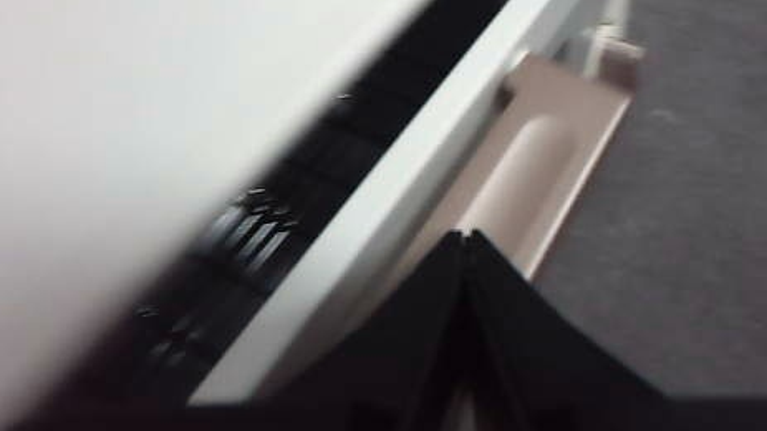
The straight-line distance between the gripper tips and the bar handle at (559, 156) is 0.038 m.
